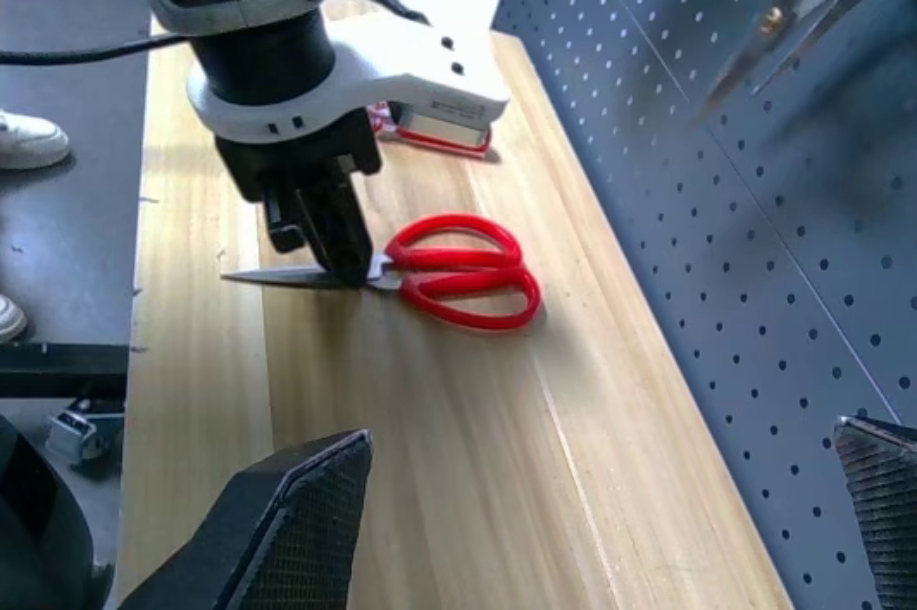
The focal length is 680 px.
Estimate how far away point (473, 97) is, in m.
0.273
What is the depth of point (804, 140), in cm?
34.6
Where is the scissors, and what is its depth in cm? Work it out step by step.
Location: (438, 276)
Edge pixels: (394, 236), (539, 305)
Apparent size = sqrt((539 - 394)^2 + (305 - 236)^2) = 161 px
Real size: about 9.3 cm
Depth = focal length * real size / apparent size = 680 * 9.3 / 161 = 39.3 cm
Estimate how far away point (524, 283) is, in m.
0.407
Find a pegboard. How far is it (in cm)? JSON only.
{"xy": [871, 238], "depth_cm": 31.2}
